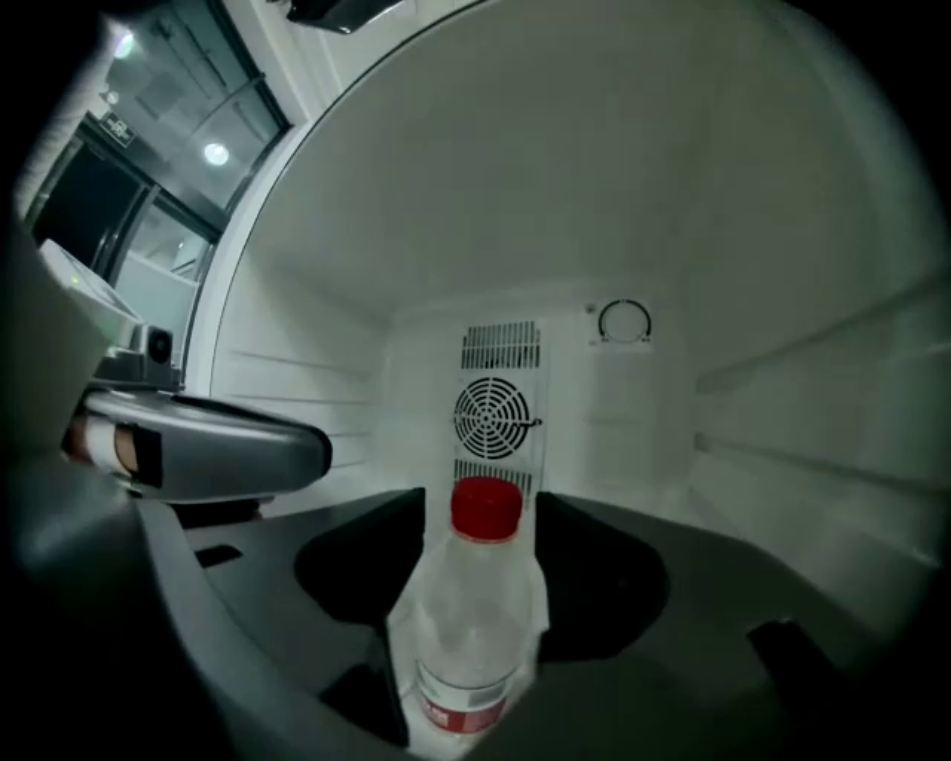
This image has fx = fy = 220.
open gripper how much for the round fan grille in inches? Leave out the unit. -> 3.0
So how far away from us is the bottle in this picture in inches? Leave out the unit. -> 7.8
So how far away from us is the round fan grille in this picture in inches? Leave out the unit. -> 8.1
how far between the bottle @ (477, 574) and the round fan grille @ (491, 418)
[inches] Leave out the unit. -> 6.8
